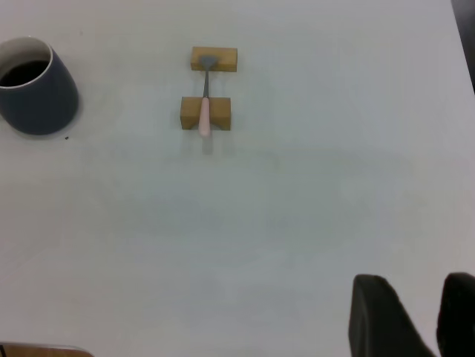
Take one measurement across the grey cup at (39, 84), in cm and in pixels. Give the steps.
True size ~ 11.2 cm
Opposite edges: (39, 39), (39, 134)
Size in the image = 134 - 39 = 95 px
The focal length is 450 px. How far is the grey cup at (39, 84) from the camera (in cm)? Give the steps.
Depth = focal length * true size / size in the image = 450 * 11.2 / 95 = 53.1 cm
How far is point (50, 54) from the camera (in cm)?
53.4
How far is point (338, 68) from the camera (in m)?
0.625
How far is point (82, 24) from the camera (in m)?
0.661
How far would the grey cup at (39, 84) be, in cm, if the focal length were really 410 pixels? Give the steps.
Depth = focal length * true size / size in the image = 410 * 11.2 / 95 = 48.3 cm
